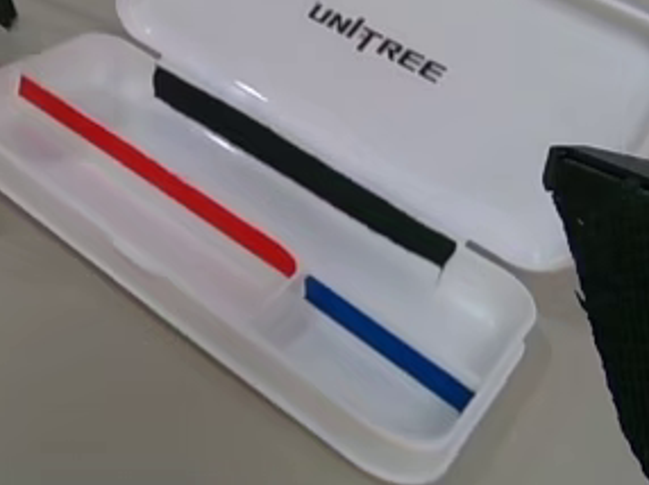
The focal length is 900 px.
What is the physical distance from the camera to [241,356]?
11.32 inches

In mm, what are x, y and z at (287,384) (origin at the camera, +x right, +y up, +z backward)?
(-12, -42, -280)

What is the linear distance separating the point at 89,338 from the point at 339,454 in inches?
3.29

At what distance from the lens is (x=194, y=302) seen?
0.30 metres

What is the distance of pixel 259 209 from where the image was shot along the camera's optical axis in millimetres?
333

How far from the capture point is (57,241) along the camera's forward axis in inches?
12.20

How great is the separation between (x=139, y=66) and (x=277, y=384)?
0.497ft

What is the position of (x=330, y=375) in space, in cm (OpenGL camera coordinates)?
(0.1, -4.1, -29.0)

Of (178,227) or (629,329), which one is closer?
(629,329)

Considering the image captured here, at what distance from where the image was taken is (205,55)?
1.098 feet

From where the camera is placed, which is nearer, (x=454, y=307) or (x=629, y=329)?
(x=629, y=329)

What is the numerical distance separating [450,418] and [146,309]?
102 millimetres

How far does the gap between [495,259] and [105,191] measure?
0.14 meters

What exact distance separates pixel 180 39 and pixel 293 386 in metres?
0.14

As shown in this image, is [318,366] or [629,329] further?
[318,366]

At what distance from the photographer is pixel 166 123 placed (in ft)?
1.16

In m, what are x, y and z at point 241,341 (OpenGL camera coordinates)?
(-0.027, -0.031, -0.290)

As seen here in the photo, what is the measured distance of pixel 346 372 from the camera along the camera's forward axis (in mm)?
293

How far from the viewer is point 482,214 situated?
1.016 ft

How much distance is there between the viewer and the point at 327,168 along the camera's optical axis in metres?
0.33

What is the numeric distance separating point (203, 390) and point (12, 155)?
4.44 inches
